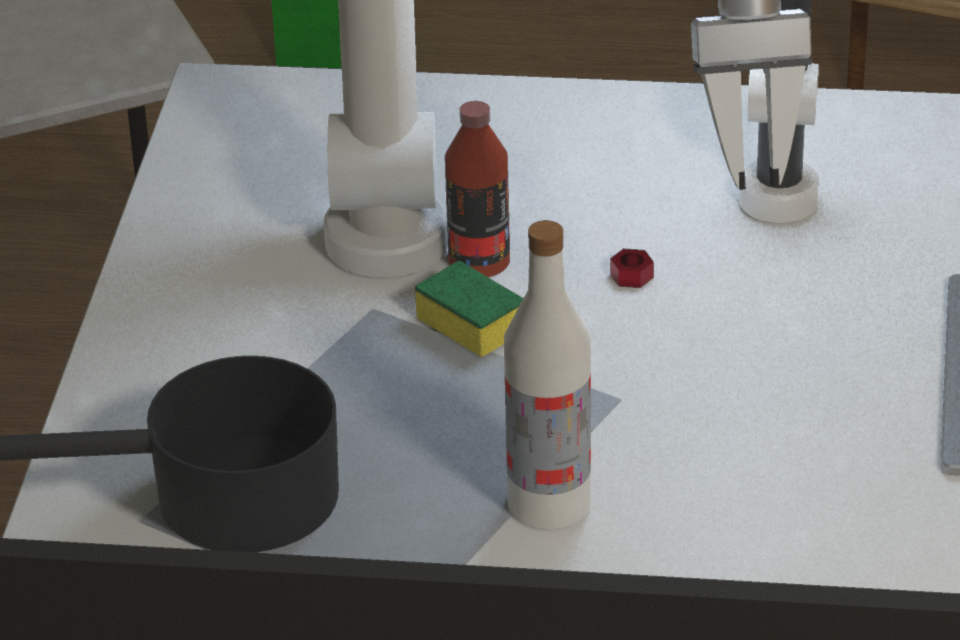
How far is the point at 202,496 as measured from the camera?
2.61 m

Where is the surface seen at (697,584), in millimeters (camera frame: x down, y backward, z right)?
(191, -2132, 157)

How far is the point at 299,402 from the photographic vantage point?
2.73 meters

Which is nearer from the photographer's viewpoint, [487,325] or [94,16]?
[487,325]

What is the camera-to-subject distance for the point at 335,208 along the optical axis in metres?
2.96

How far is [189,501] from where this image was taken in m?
2.62

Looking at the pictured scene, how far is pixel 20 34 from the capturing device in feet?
13.96

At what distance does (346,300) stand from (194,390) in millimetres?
278

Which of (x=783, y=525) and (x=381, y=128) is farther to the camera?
(x=381, y=128)

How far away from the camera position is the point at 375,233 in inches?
117.08

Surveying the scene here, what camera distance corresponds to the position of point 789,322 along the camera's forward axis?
9.520 ft

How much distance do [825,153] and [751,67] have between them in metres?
0.67

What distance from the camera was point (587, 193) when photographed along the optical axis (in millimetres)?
3091

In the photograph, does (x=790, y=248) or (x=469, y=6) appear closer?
(x=790, y=248)

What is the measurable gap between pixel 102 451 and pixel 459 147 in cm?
51.0

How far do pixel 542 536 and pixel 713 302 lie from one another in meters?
0.39

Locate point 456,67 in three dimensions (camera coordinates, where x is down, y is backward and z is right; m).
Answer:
(-0.429, -5.026, -0.040)
